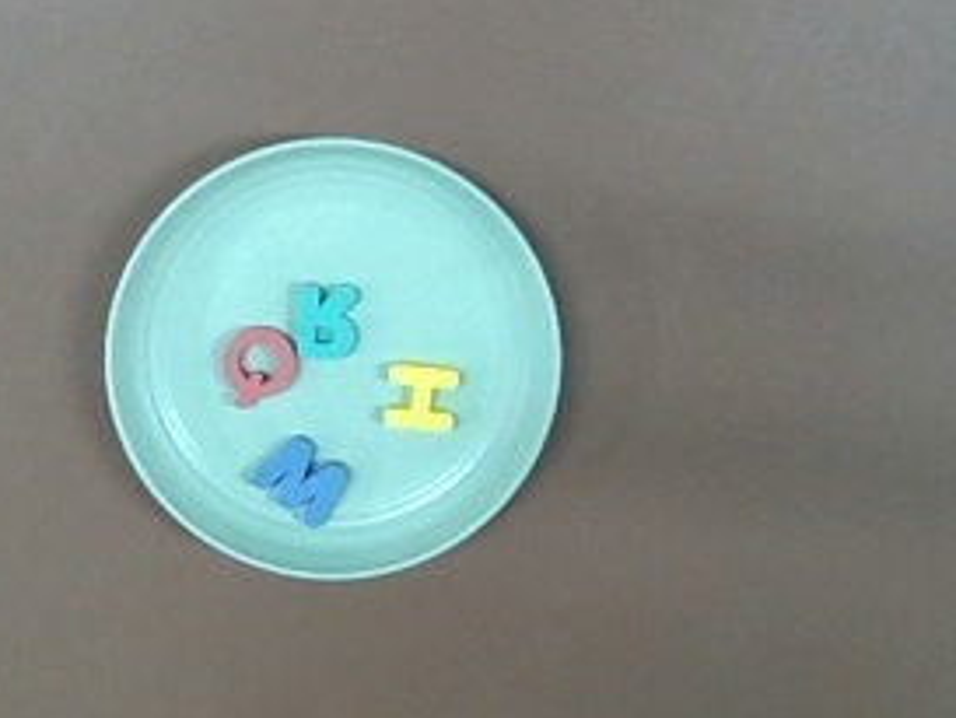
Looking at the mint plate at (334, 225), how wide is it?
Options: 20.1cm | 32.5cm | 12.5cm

20.1cm

